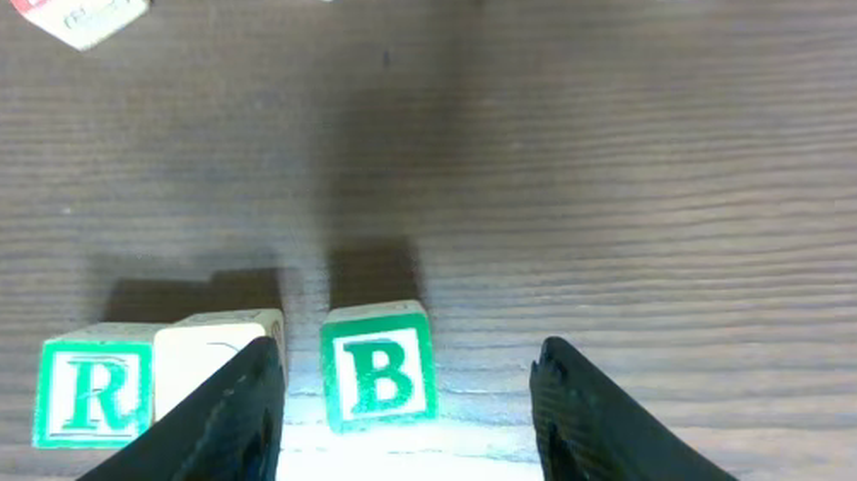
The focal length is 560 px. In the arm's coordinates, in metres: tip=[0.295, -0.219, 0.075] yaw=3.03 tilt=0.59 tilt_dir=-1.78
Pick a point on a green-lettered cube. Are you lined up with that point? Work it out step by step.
Green-lettered cube: at (376, 335)
Where the gripper would land: (384, 324)
Offset right in the image ≈ -0.002 m
Offset up in the image ≈ -0.003 m
Image right, in the arm's axes = (cos(yaw), sin(yaw)) = (cos(3.03), sin(3.03)) = (-0.994, 0.111)
Image up, in the arm's axes = (-sin(yaw), cos(yaw)) = (-0.111, -0.994)
Move = offset right × image right + offset up × image up = -0.002 × (-0.994, 0.111) + (-0.003) × (-0.111, -0.994) = (0.002, 0.003) m
Target = tip + move = (0.295, -0.219) + (0.002, 0.003) = (0.297, -0.216) m
Length of the move = √(0.002² + 0.003²) = 0.004 m
Lined up (within 0.02 m)? 0.004 < 0.02, so yes
